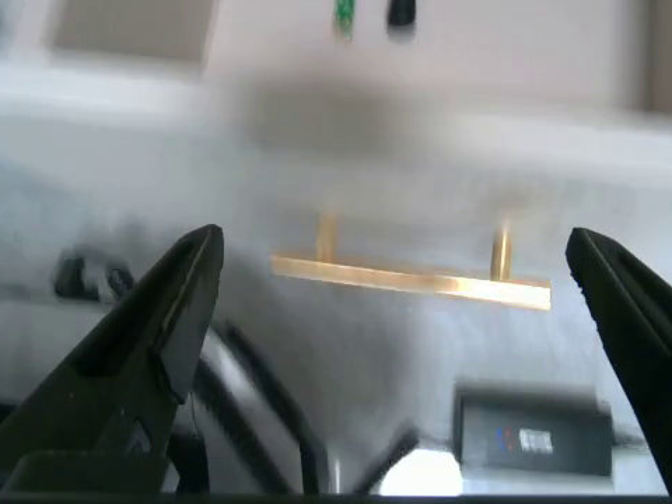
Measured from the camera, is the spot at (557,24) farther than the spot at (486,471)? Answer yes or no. No
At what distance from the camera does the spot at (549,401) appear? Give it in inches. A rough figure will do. 27 inches
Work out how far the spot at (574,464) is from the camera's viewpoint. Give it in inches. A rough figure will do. 26 inches
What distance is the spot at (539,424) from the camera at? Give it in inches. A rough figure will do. 27 inches
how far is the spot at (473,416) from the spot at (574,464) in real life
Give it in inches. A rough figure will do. 6 inches
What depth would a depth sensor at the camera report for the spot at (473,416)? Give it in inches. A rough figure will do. 27 inches
